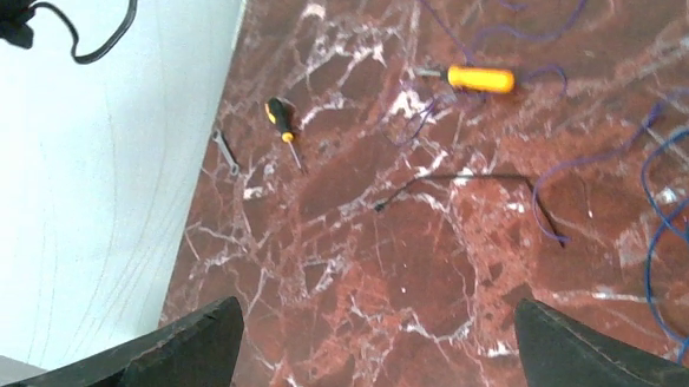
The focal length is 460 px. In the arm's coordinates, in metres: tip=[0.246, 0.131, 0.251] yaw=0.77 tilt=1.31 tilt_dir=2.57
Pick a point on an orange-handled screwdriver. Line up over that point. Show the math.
Orange-handled screwdriver: pixel (497, 80)
Where the gripper would land: (601, 365)
Offset right in the picture: about -0.043 m
Offset up in the picture: about 0.252 m
Picture right, in the arm's axes = (cos(yaw), sin(yaw)) = (cos(0.77), sin(0.77)) = (0.718, 0.696)
Picture up, in the arm's axes = (-sin(yaw), cos(yaw)) = (-0.696, 0.718)
Move = offset right * picture right + offset up * picture up = -0.043 * (0.718, 0.696) + 0.252 * (-0.696, 0.718) = (-0.206, 0.151) m
Goal = tip + move = (0.246, 0.131) + (-0.206, 0.151) = (0.040, 0.282) m
Length of the move = sqrt((-0.206)^2 + 0.151^2) = 0.255 m
Lined up to begin with (within 0.02 m)? 0.255 >= 0.02, so no
